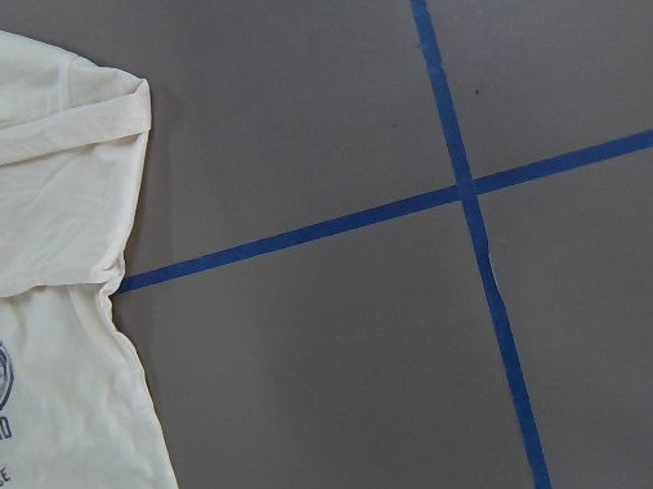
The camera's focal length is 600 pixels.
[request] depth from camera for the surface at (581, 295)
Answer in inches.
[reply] 13.9
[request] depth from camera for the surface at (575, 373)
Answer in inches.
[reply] 13.9
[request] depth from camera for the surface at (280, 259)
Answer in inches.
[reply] 15.7
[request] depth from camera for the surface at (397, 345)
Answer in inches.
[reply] 15.0
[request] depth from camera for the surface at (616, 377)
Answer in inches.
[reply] 13.7
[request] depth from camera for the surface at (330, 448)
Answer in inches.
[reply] 15.4
